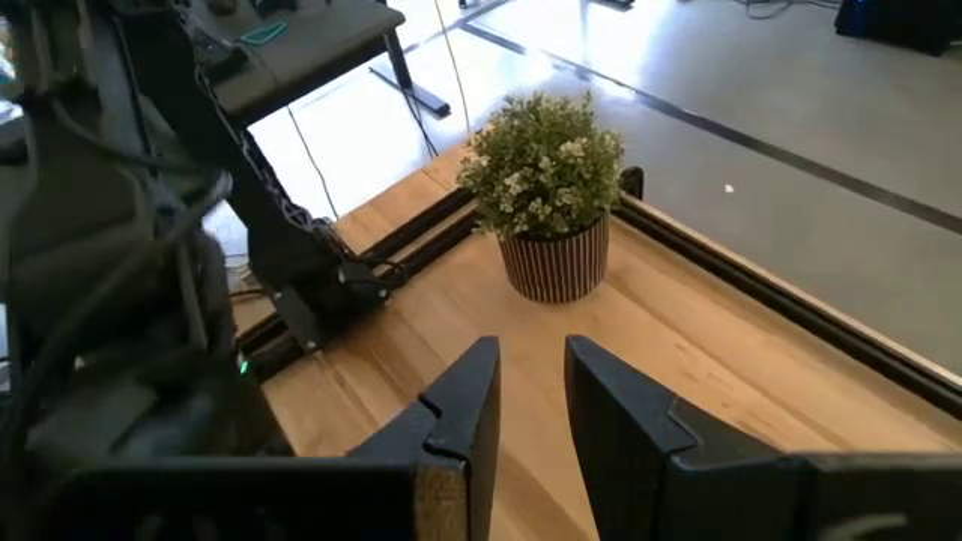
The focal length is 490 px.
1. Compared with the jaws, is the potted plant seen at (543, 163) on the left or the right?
right
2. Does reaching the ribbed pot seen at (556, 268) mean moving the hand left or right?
right
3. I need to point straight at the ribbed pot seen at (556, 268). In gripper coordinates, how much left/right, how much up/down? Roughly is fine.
2 in right / 5 in down
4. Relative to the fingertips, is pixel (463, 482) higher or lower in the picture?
lower
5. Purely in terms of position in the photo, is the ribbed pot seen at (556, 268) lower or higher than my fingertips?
higher
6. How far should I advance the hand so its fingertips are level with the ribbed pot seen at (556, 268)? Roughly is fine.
about 16 in
